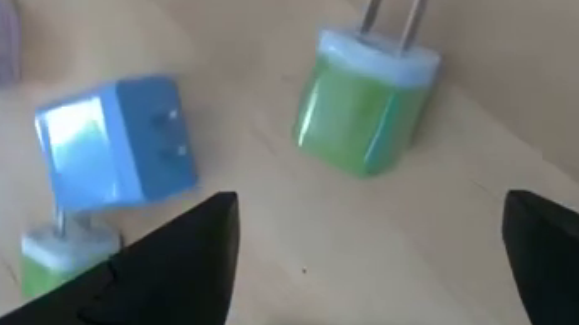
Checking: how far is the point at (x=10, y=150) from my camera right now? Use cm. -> 29.0
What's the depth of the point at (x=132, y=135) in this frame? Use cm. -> 19.4
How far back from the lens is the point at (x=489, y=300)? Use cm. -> 15.8
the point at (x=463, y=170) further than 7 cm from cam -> Yes.
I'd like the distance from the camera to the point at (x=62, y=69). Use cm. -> 25.0
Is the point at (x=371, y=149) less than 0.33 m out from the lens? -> Yes.
